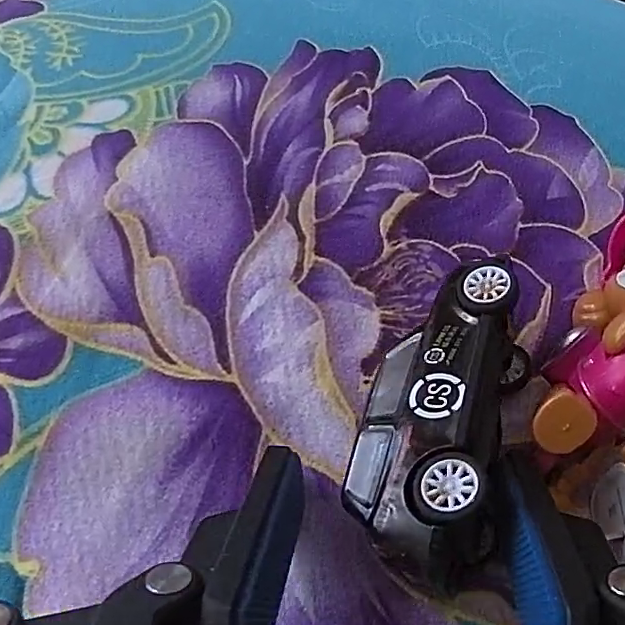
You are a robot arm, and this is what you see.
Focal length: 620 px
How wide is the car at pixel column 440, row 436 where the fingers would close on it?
2.7 cm

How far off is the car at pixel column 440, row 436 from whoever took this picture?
10.8 cm

